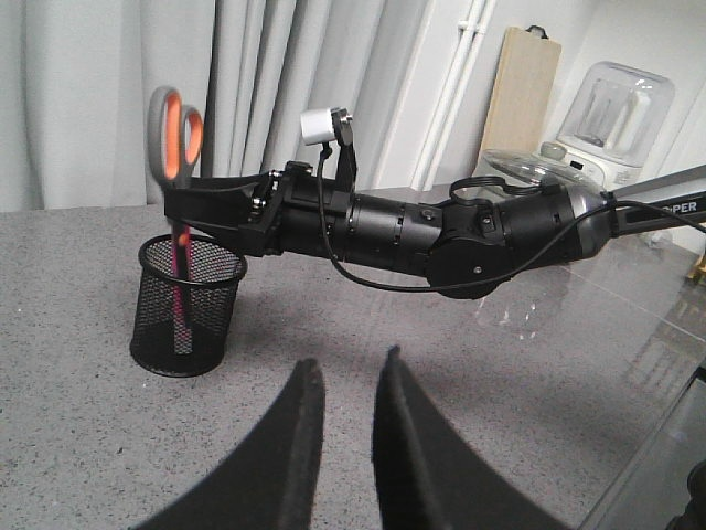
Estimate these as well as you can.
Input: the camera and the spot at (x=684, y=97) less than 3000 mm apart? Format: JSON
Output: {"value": true}
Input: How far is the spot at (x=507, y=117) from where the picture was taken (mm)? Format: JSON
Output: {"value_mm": 1263}
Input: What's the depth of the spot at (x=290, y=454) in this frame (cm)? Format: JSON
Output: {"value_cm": 7.5}
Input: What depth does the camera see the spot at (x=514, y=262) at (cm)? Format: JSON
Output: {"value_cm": 39.2}
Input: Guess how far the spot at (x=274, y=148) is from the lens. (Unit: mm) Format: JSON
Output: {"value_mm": 892}
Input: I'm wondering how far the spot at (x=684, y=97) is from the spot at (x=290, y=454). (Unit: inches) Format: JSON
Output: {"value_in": 58.9}
